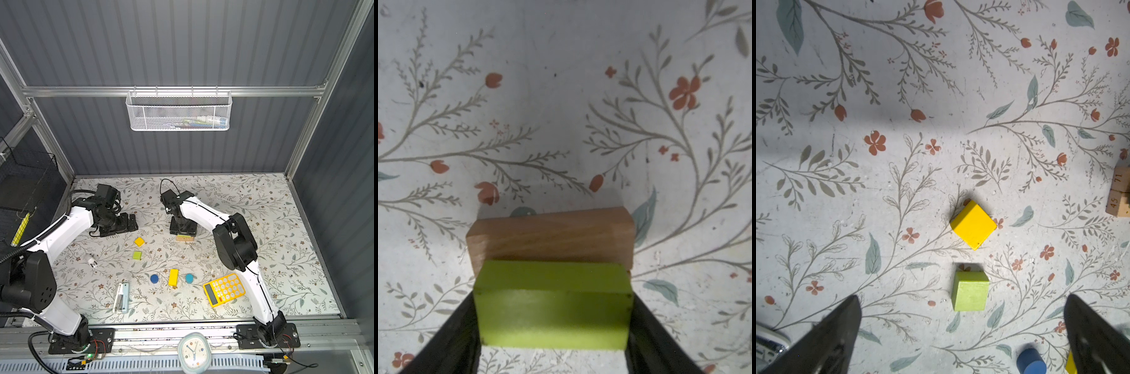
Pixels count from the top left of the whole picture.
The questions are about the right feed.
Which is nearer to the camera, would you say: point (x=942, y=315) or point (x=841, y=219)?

Of point (x=942, y=315) and point (x=841, y=219), the shallower in depth is point (x=841, y=219).

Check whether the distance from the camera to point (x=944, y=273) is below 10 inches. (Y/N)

Y

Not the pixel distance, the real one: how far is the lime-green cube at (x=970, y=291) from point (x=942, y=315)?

The 3D distance between the lime-green cube at (x=970, y=291) and point (x=942, y=315) comes to 1.7 inches.

